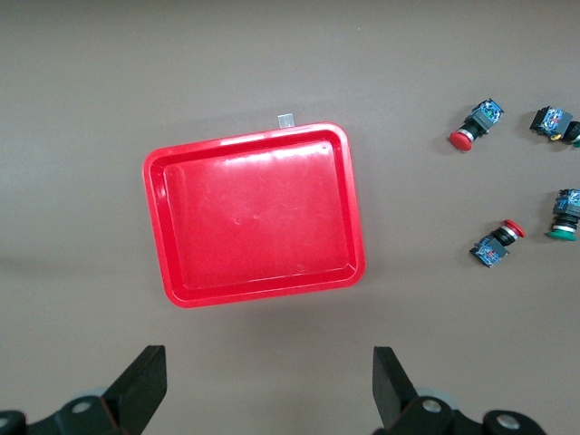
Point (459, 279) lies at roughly 590 millimeters from the camera.
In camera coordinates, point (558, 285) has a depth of 584 millimeters.
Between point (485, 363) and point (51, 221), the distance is 795 millimeters.
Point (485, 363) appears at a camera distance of 602 millimeters.
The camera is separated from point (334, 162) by 577 millimeters.
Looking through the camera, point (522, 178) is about 569 millimeters away.
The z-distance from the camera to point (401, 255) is 589 millimeters.
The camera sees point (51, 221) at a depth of 609 millimeters.
